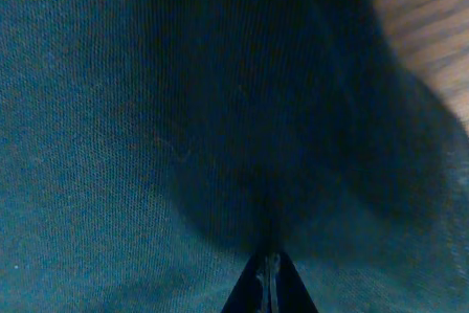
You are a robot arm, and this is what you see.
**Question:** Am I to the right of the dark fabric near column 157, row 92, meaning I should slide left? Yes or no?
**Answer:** yes

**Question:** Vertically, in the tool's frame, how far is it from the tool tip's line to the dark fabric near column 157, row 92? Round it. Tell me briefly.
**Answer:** 5 cm up relative to the gripper axis.

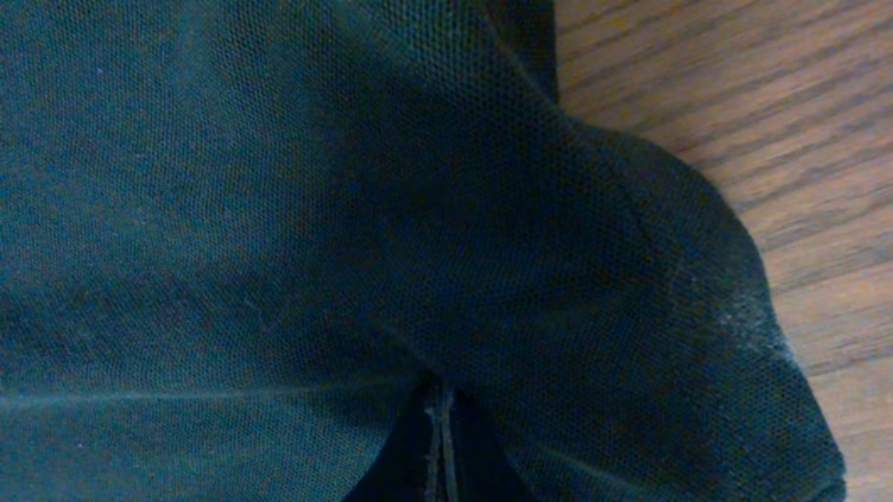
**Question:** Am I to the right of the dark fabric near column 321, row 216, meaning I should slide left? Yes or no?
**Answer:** yes

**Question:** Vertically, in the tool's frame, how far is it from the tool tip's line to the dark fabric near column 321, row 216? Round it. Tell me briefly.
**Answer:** 4 cm up relative to the gripper axis.

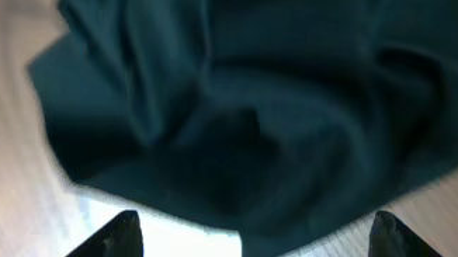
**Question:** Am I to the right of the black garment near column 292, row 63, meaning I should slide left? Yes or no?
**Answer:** no

